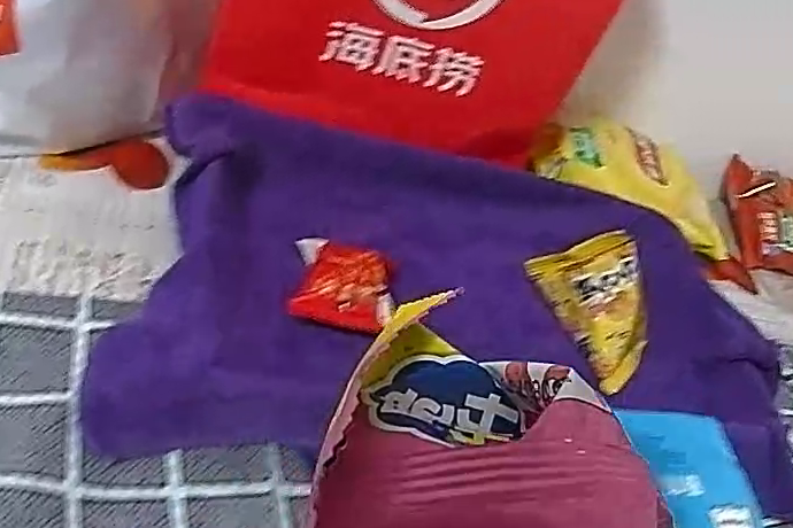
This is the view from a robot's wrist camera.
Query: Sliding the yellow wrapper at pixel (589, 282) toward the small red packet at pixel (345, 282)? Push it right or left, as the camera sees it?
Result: left
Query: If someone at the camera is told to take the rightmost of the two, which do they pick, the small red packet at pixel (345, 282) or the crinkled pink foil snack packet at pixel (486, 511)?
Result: the crinkled pink foil snack packet
